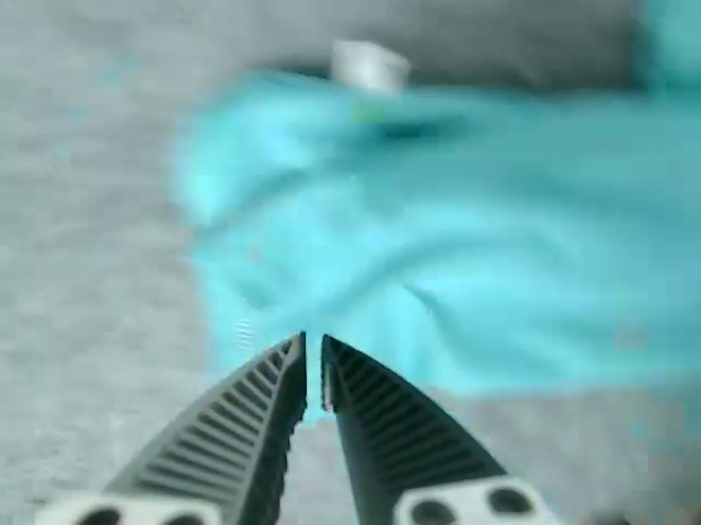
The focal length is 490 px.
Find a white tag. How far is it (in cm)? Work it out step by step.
Pixel: (366, 66)
Endpoints: (333, 57), (407, 76)
Size in the image = sqrt((407 - 333)**2 + (76 - 57)**2) = 76 px
Real size ~ 2.7 cm
Distance from the camera = focal length * real size / size in the image = 490 * 2.7 / 76 = 17.4 cm
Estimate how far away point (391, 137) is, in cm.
18.3
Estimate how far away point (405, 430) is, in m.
0.09
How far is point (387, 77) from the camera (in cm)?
17.6
